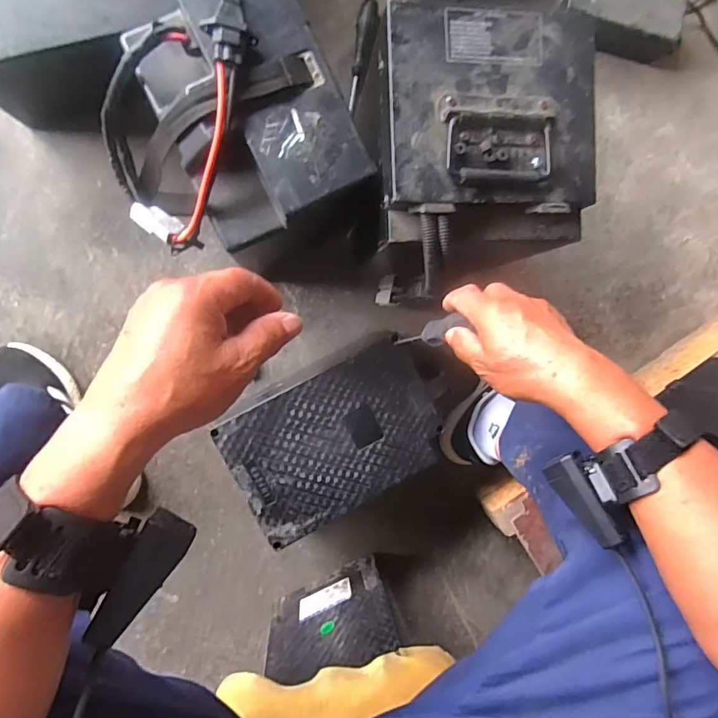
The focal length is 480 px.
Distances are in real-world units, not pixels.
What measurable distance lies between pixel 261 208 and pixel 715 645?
0.476 m

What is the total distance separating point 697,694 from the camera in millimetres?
310

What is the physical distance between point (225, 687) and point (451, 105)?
2.109ft

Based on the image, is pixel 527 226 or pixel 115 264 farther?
pixel 115 264

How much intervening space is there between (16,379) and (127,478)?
493 mm

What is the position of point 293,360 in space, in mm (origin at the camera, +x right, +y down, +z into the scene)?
(-102, 0, 750)

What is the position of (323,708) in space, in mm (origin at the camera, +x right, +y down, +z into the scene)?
(-35, 357, 504)

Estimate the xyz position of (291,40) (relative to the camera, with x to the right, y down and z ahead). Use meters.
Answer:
(-0.060, -0.287, 0.426)

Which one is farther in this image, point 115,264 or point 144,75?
point 115,264

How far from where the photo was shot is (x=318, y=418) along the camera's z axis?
0.604 meters

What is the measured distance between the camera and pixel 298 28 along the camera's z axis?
1.399 ft

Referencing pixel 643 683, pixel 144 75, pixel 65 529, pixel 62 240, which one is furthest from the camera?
pixel 62 240

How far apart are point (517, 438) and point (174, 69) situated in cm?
55.0

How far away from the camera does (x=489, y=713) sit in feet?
1.250

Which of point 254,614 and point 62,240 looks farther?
point 254,614

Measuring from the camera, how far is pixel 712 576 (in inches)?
10.51

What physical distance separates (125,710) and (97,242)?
582 mm

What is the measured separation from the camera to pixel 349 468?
61.4 centimetres

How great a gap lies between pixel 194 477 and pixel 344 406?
0.290m

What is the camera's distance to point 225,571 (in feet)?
2.497

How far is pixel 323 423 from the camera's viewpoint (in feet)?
1.987

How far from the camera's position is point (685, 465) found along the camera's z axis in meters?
0.298

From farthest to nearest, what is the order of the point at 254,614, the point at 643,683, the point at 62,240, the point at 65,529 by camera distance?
1. the point at 254,614
2. the point at 62,240
3. the point at 643,683
4. the point at 65,529
